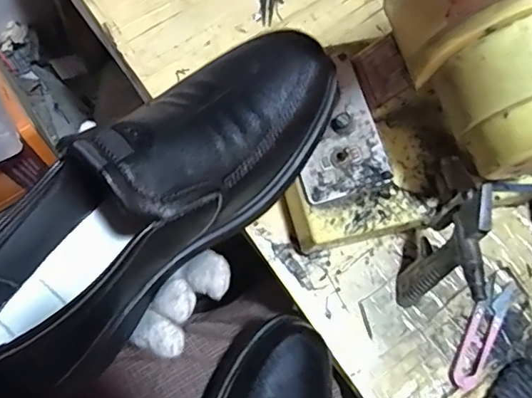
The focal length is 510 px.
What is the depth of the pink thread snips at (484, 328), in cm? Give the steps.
Edges: (511, 278), (464, 391)
True size across the line of sight ≈ 10.2 cm
Size in the image = sqrt((511 - 464)^2 + (391 - 278)^2) = 122 px
Distance from the camera = focal length * true size / size in the image = 510 * 10.2 / 122 = 42.6 cm
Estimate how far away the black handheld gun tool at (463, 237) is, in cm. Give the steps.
Edges: (457, 157), (404, 307)
True size across the line of sight ≈ 12.5 cm
Size in the image = sqrt((457 - 404)^2 + (307 - 157)^2) = 159 px
Distance from the camera = focal length * true size / size in the image = 510 * 12.5 / 159 = 40.1 cm
